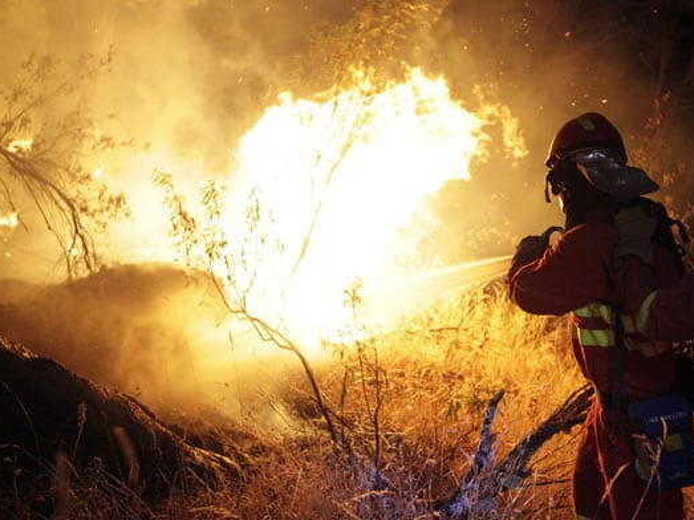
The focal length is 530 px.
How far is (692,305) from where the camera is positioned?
184 centimetres

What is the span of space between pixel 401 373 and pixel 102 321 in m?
3.51

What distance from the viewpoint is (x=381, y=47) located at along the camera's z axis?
7.51 meters

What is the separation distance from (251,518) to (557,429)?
5.92 feet

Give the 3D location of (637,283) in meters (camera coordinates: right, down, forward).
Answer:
(1.15, 0.09, 2.04)

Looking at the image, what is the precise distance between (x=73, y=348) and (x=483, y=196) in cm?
1014

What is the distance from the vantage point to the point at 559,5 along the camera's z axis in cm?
935

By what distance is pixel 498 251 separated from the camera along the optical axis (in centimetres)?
1297

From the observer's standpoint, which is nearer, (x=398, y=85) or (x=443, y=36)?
(x=398, y=85)

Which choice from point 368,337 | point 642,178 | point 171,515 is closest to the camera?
point 642,178

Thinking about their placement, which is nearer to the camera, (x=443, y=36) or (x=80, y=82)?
(x=443, y=36)

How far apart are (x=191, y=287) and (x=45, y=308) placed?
1648mm

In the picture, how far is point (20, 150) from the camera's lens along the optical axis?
10349 mm

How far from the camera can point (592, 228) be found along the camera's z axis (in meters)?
2.24

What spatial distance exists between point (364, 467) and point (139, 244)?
1147cm

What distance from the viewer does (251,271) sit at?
7.92m

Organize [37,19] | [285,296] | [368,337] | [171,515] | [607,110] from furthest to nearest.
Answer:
[37,19], [607,110], [285,296], [368,337], [171,515]

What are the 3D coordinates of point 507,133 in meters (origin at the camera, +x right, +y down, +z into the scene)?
(3.64, -2.87, 11.86)

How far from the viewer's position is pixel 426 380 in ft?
17.7

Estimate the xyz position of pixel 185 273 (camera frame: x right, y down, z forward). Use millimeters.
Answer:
(-2153, 186, 7293)

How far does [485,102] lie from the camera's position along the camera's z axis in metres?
11.0

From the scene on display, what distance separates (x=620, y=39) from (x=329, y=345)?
8025 millimetres
